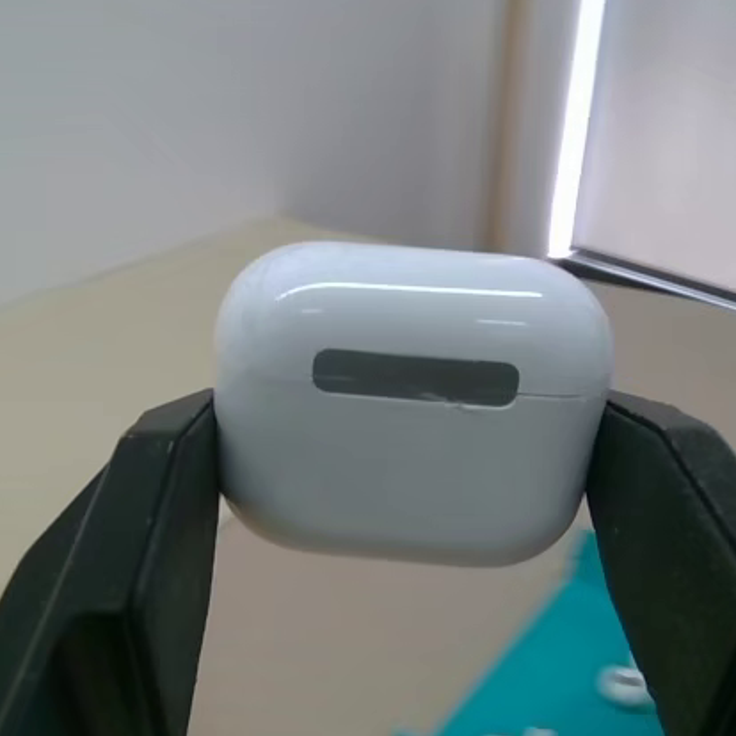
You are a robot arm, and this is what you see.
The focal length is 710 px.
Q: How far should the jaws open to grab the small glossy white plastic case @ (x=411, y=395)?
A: 1.9 inches
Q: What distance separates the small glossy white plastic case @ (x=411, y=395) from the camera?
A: 3.3 inches
